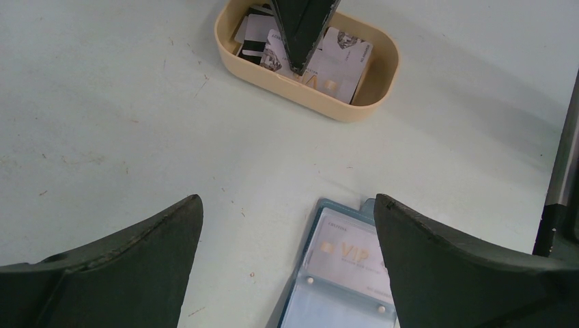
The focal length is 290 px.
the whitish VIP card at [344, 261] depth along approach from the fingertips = 2.2cm
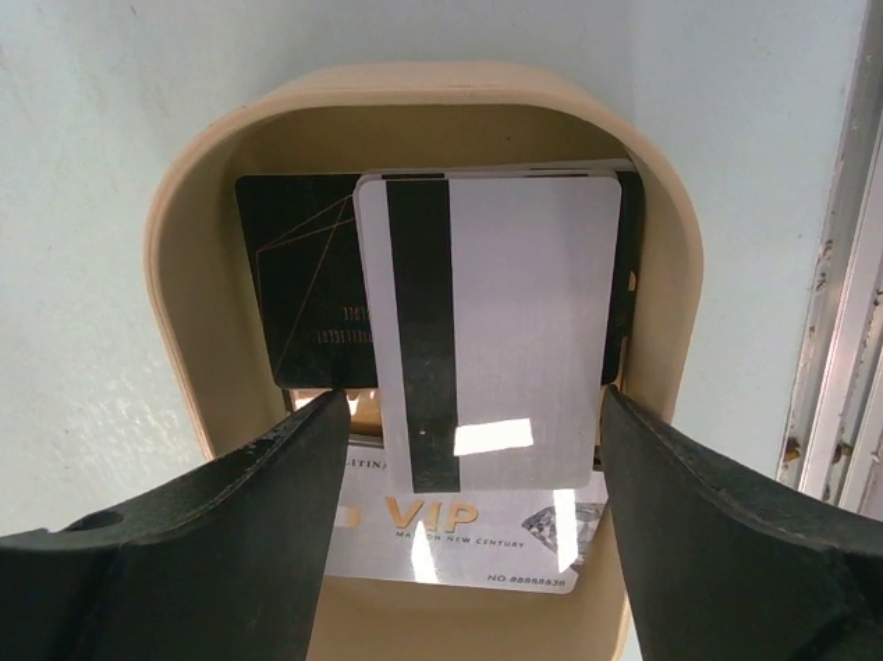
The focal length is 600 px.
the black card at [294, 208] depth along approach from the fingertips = 1.9cm
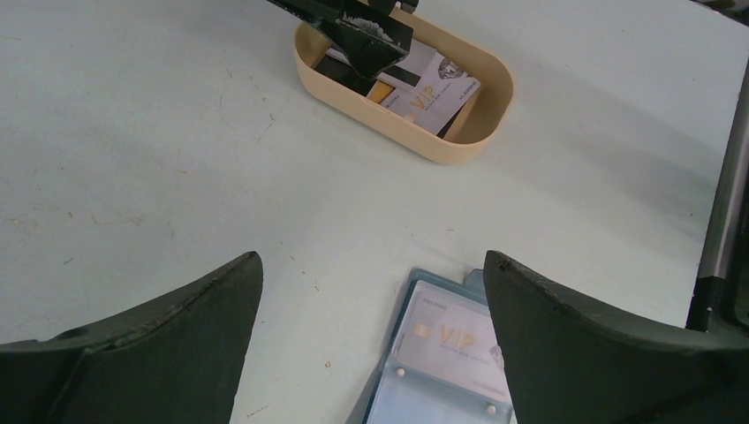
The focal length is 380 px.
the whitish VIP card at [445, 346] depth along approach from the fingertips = 2.0cm
